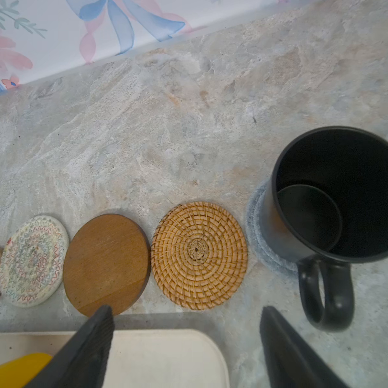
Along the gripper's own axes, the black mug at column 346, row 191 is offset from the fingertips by 142mm right, 4mm up and 108mm forward.
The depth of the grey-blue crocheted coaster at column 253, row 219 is 233mm.
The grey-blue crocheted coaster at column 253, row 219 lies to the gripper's right.
